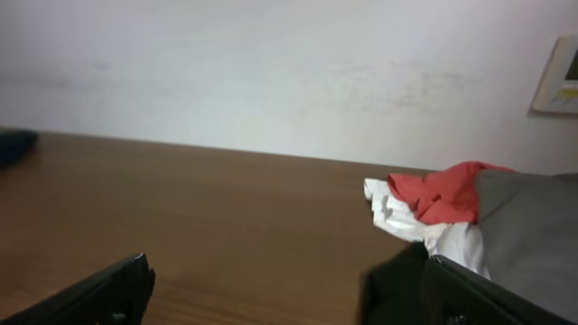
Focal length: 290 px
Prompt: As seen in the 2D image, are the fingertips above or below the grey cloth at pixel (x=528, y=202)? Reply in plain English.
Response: The fingertips appear below the grey cloth at pixel (x=528, y=202) in the 2D image.

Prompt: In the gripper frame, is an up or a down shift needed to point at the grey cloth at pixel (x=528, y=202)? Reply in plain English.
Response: To aim directly at the grey cloth at pixel (x=528, y=202), the end effector must shift, in its own frame, down.

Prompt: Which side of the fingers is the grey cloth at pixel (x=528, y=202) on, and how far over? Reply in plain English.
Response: Measured sideways from the fingers, the position of the grey cloth is 32.2 centimeters to the right.

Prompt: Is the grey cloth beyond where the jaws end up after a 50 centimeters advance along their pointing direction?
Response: No.

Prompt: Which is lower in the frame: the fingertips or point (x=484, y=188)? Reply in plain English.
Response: In the frame, the fingertips appear lower than point (x=484, y=188).

